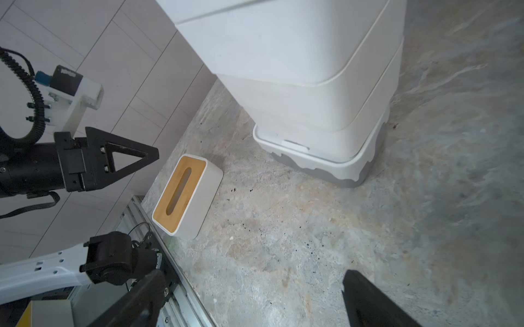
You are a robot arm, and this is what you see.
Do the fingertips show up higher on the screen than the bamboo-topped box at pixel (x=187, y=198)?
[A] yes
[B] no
B
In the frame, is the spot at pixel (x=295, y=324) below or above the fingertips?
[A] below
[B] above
A
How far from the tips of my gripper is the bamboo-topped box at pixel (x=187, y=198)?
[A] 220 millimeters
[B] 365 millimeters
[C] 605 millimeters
B
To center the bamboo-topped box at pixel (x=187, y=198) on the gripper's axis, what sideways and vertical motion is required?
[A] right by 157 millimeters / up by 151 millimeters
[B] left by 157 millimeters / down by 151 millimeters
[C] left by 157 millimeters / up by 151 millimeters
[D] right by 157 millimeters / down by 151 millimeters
B
